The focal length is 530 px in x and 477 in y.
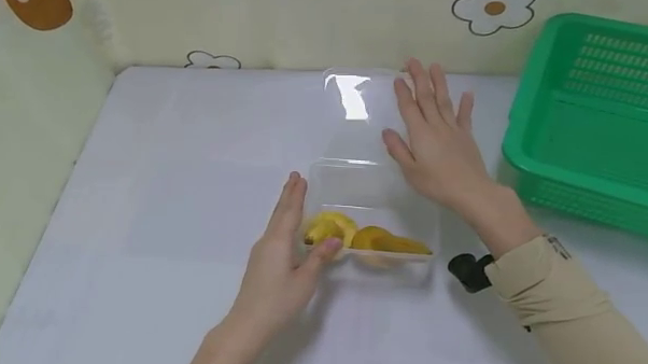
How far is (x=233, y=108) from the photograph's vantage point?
26.39 inches

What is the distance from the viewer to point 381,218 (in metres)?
0.56

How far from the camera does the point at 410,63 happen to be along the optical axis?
20.86 inches

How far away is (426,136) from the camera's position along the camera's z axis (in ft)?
1.54

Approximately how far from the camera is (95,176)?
60.7cm

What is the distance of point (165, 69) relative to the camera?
0.74m

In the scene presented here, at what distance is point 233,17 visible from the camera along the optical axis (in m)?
0.65

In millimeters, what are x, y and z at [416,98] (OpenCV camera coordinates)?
(89, -89, 506)

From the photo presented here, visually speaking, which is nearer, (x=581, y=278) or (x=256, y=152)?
(x=581, y=278)

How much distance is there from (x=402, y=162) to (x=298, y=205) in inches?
4.01

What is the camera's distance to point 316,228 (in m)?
0.49

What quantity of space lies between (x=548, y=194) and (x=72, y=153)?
532 millimetres

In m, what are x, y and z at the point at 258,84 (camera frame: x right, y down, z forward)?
(-0.088, -0.145, 0.702)

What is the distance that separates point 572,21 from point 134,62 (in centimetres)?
56.7

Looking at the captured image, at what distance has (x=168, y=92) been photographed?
0.70 meters

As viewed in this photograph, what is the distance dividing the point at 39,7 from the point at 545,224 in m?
0.59

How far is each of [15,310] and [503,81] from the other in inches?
25.57

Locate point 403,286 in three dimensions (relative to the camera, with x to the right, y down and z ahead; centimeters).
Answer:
(7.8, 11.4, 52.2)

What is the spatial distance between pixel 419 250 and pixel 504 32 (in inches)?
12.63
